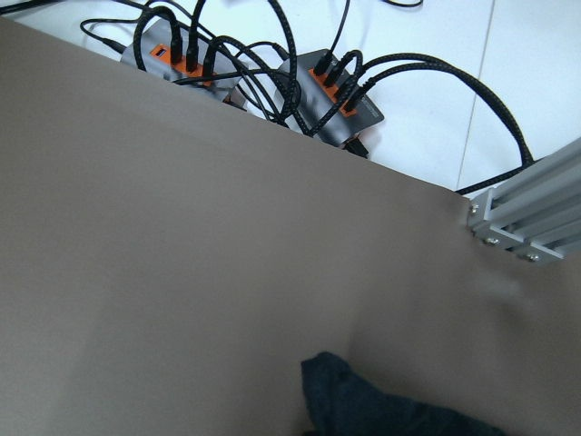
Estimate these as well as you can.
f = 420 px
pixel (38, 360) range from camera: 228 millimetres.
pixel (237, 188) depth: 281 millimetres.
pixel (29, 368)/pixel (210, 110) farther from lens: Pixel (210, 110).
pixel (331, 41)/pixel (171, 178) farther from lens: Pixel (331, 41).
dist pixel (29, 368) to pixel (75, 303): 39 millimetres.
estimated depth of pixel (75, 303): 240 millimetres.
